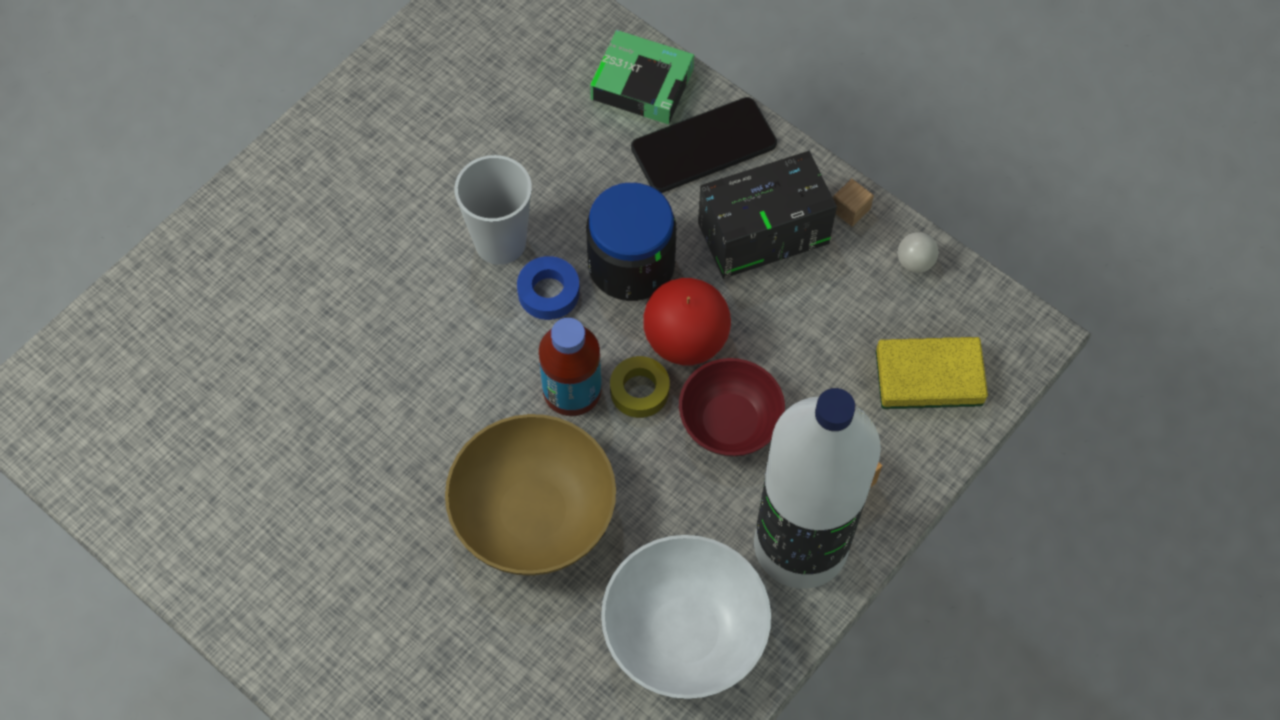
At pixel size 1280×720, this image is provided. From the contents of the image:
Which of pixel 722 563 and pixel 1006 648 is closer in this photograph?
pixel 722 563

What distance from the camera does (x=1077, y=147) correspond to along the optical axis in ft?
8.376

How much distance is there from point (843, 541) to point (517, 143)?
570 millimetres

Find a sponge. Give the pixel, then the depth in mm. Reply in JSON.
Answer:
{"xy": [931, 373], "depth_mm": 1681}

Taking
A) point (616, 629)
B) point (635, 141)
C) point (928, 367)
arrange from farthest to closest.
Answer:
point (635, 141) > point (928, 367) > point (616, 629)

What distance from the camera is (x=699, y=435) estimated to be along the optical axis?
166.6cm

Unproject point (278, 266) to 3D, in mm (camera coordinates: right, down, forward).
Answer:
(-361, -93, 1757)

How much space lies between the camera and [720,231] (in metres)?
1.694

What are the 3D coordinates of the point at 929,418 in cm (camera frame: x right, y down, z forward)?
(27.8, 5.6, 168.7)

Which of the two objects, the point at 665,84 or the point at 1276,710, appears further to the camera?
the point at 1276,710

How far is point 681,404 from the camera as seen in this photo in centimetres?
165.6

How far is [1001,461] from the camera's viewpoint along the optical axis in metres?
2.339

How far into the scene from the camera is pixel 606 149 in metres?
1.818

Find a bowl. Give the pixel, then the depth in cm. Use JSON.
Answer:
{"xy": [530, 494], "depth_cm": 164.8}

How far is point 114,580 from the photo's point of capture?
7.424ft

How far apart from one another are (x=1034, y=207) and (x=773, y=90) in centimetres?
41.6

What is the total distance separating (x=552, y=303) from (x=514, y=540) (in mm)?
242

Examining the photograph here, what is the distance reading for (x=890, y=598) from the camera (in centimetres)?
225.6

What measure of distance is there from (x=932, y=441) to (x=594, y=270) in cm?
36.5
